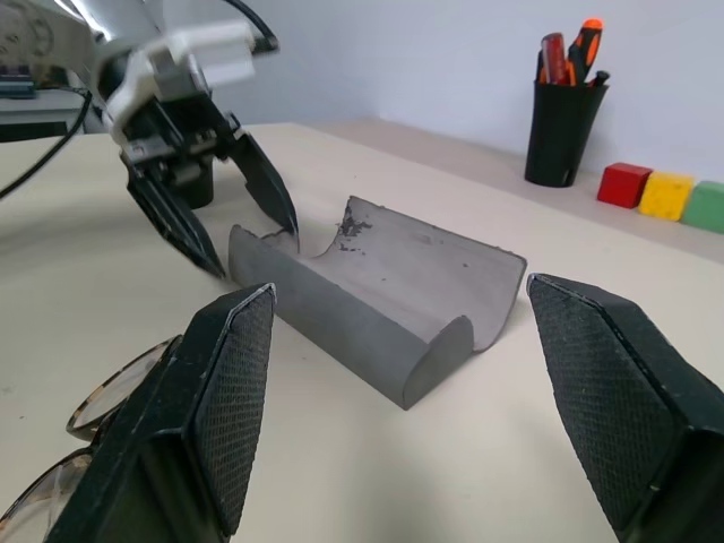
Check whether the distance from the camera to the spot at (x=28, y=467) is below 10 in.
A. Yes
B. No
A. Yes

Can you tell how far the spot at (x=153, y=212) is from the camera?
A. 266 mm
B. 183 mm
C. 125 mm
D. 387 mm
A. 266 mm

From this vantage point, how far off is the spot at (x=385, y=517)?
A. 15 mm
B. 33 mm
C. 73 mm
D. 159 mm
D. 159 mm

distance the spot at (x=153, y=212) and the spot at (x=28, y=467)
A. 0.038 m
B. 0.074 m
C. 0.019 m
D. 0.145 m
D. 0.145 m

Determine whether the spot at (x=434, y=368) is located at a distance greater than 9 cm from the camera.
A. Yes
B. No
A. Yes

